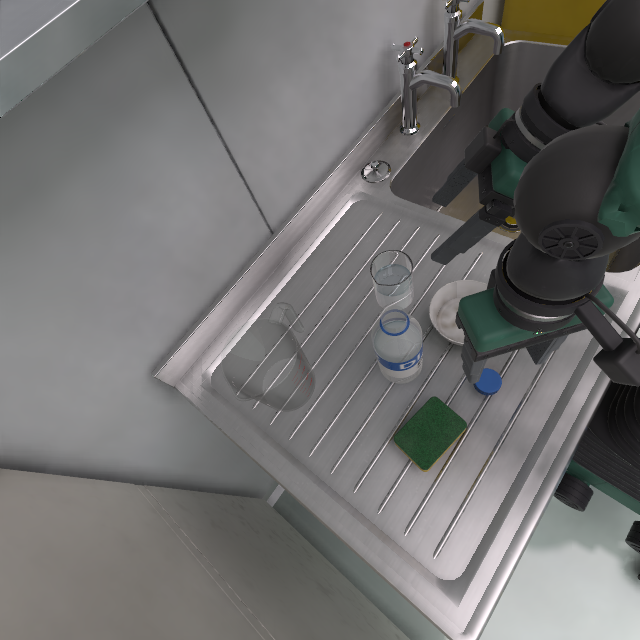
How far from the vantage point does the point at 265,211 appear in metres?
0.724

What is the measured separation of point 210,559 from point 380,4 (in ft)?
3.556

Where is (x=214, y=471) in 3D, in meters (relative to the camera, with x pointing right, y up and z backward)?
(-0.291, -0.418, -1.043)

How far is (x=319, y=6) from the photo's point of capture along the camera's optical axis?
23.75 inches

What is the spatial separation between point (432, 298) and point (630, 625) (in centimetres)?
121.1

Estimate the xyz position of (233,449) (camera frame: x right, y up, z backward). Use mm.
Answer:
(-245, -367, -1069)

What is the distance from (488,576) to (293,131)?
0.749m

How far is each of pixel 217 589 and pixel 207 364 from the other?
38.1 centimetres

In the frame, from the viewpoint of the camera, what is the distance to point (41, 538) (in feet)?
1.509

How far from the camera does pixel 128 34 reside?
1.389ft

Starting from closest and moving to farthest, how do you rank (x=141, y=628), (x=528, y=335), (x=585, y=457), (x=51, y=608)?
1. (x=528, y=335)
2. (x=51, y=608)
3. (x=141, y=628)
4. (x=585, y=457)

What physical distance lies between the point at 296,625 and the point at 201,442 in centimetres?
42.6

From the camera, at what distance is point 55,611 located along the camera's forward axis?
385mm

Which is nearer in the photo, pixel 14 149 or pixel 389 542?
pixel 14 149

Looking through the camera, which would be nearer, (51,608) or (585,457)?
(51,608)

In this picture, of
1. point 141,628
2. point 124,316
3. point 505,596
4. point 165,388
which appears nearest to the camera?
point 141,628

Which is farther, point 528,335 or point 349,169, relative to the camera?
point 349,169

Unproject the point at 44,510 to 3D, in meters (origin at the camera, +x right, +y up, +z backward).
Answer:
(-0.371, -0.256, -0.508)

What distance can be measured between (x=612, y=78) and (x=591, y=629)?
1436mm

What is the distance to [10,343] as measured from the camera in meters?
0.478

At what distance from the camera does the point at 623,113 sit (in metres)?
0.931

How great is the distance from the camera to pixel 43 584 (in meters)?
0.404

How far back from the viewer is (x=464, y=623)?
47.2cm
